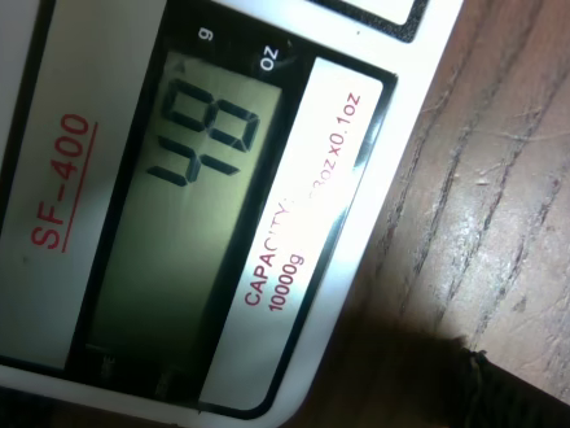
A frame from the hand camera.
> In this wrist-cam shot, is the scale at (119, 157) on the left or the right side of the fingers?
Left
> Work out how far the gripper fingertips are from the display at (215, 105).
About 6.1 cm
